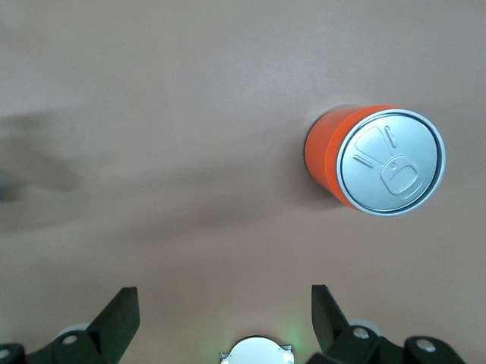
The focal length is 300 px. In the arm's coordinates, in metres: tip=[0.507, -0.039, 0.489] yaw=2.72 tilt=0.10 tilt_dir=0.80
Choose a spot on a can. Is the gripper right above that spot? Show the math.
Can: pixel (377, 155)
Going straight down, the gripper lands at: (245, 164)
Error right in the picture ≈ 0.200 m
Error up in the picture ≈ 0.041 m
Picture right, in the arm's axes = (cos(yaw), sin(yaw)) = (cos(2.72), sin(2.72)) = (-0.912, 0.409)
Picture up, in the arm's axes = (-sin(yaw), cos(yaw)) = (-0.409, -0.912)
Move = error right × picture right + error up × picture up = 0.200 × (-0.912, 0.409) + 0.041 × (-0.409, -0.912) = (-0.199, 0.044) m
Target = tip + move = (0.507, -0.039) + (-0.199, 0.044) = (0.308, 0.005) m
Length of the move = √((-0.199)² + 0.044²) = 0.204 m
Lined up (within 0.02 m)? 0.204 ≥ 0.02, so no
